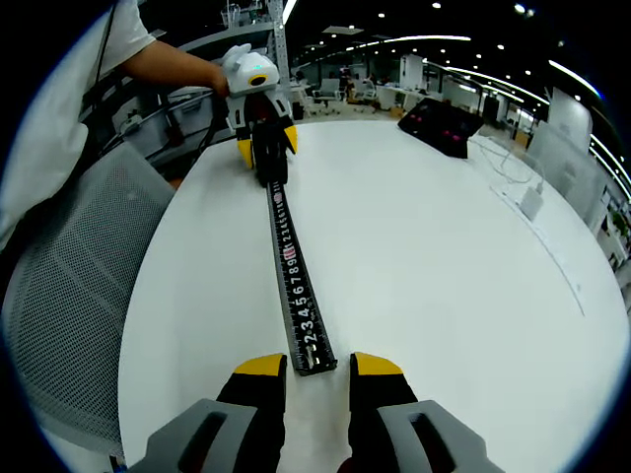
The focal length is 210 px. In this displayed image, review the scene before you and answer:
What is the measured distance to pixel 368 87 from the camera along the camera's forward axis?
12.926 feet

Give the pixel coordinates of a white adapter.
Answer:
(534, 202)

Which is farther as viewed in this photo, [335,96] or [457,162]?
[335,96]

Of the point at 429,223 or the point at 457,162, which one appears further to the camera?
the point at 457,162

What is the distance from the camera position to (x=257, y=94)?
0.874 ft

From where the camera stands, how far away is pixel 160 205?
29.7cm

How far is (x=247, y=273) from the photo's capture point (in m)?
0.180

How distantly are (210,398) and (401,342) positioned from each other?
14.4 cm

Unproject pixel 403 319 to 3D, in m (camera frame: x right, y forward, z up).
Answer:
(0.064, 0.142, -0.053)

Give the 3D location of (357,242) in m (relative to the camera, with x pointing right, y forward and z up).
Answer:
(0.037, 0.197, 0.007)

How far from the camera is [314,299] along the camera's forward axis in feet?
0.498

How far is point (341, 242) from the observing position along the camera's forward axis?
19.7cm

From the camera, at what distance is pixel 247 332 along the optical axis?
0.467 ft

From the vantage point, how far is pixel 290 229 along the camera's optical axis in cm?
21.1

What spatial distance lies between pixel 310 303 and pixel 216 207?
20.8 cm

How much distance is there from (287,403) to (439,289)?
14.8 centimetres

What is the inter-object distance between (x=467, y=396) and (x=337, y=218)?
0.687 feet

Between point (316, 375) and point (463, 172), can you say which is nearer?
point (316, 375)
